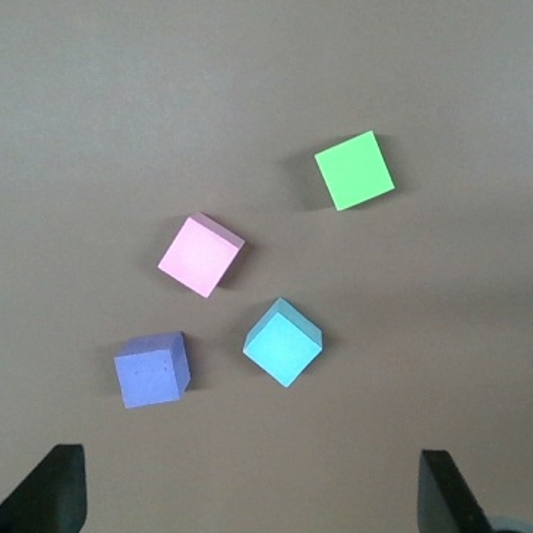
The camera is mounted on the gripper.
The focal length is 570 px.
(1) If columns are counted from the image's right edge, is the pink block near 204,249's column number minus the green block near 353,169's negative or positive?
Solution: positive
(2) Suppose the image is cut down the middle and the two halves trade places. Would the green block near 353,169 then sit in the left-hand half?
Solution: yes
(3) Seen from the wrist camera, should the robot steer its gripper left or right to retreat from the pink block near 204,249?
Solution: right
